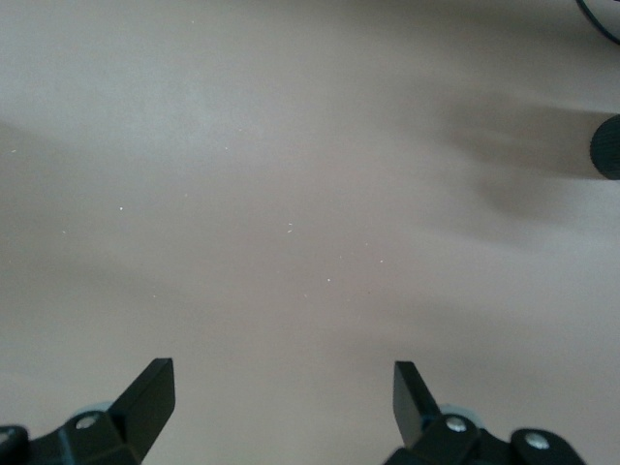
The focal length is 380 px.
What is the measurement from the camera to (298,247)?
579 millimetres

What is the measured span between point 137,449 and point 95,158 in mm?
568

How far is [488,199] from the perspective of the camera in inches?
22.00

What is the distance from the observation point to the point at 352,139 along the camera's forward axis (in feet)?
1.83

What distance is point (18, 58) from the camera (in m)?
0.56

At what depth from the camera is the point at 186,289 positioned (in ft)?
1.95

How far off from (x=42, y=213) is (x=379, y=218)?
0.53 metres

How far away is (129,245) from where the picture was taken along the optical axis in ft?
1.94

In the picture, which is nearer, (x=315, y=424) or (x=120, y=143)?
(x=120, y=143)

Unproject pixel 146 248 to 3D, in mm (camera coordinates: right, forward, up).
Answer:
(-262, 590, -23)

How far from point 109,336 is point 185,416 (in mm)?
182

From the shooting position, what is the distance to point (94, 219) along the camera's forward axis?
588 millimetres

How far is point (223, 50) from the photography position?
549mm

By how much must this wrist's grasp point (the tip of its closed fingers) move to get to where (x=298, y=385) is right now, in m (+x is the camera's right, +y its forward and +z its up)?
(-0.011, 0.443, -0.185)

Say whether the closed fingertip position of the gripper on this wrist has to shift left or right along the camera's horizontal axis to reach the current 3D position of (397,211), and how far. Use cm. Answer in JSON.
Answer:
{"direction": "right", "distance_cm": 13.9}

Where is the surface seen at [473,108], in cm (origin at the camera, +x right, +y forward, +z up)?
(23.5, 54.4, 18.4)

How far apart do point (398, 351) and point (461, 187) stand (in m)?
0.27

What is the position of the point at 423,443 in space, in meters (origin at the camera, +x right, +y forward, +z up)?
(0.030, 0.099, -0.056)

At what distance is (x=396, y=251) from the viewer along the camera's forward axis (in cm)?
57.4

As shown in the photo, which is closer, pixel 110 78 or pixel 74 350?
pixel 110 78

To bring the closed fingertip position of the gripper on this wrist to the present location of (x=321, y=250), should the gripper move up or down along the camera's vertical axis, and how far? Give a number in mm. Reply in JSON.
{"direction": "up", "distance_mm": 34}

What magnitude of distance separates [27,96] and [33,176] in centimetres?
12.2

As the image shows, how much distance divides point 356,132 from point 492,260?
0.28 metres

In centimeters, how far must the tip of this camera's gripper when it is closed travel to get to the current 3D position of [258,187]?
43.4
